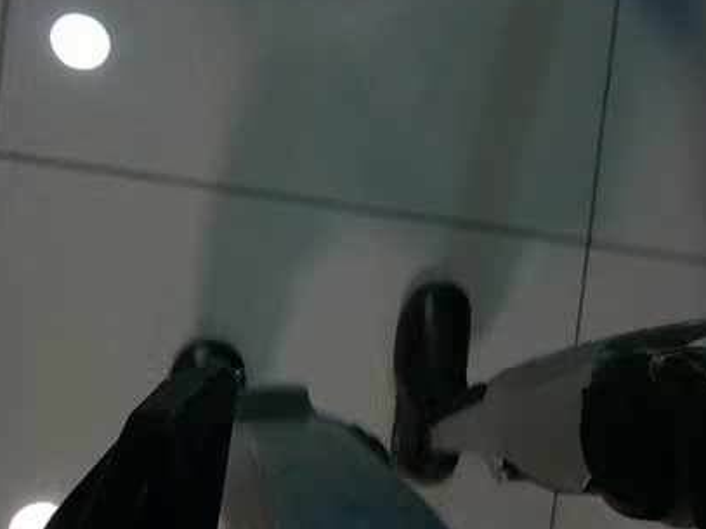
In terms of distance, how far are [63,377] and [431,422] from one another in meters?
0.299

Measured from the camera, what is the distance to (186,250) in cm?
60.0

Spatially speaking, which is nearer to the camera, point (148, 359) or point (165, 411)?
point (165, 411)

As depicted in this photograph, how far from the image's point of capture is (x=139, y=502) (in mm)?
77

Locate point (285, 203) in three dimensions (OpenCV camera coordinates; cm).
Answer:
(-5.7, -5.3, 62.1)

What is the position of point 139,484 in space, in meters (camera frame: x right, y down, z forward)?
(-0.023, 0.024, 0.079)

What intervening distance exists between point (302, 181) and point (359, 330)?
0.143 metres

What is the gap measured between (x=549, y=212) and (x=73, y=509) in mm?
663

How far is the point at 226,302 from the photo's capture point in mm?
609

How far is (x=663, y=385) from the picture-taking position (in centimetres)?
10.8

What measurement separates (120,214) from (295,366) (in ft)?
0.641

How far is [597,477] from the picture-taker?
0.300m

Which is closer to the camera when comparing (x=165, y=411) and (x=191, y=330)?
(x=165, y=411)

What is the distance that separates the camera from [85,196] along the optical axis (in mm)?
577

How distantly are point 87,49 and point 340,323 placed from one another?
0.306m

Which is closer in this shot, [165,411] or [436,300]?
[165,411]

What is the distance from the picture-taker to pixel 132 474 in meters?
0.080

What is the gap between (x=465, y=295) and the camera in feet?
2.148

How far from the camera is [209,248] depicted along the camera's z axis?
23.80 inches

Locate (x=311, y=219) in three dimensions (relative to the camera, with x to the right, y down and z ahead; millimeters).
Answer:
(-35, -40, 628)

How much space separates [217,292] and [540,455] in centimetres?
32.3
